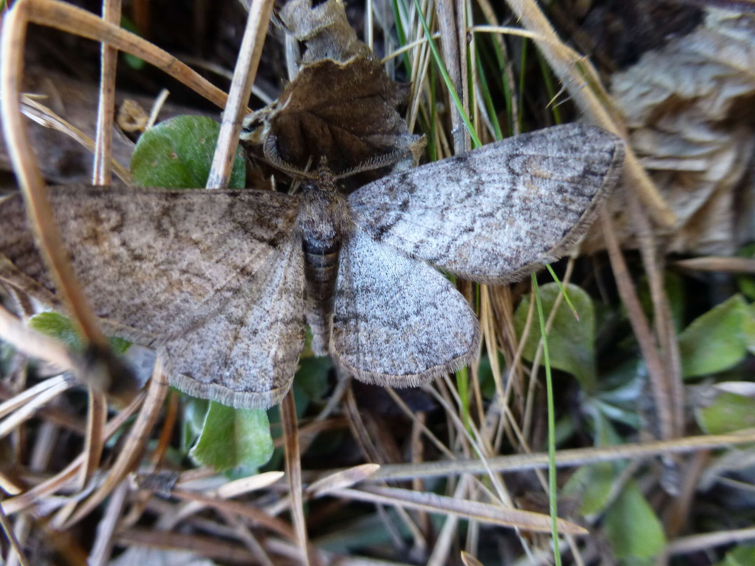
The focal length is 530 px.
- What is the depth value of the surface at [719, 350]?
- Estimated at 0.040 metres.
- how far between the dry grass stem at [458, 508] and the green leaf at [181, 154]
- Approximately 0.034 metres.
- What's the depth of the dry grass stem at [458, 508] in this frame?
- The depth is 0.042 metres.
